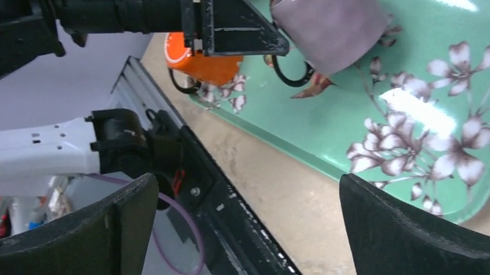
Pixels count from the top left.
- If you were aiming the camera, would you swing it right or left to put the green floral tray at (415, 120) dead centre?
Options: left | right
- right
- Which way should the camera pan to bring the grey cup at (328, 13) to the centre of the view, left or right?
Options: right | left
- right
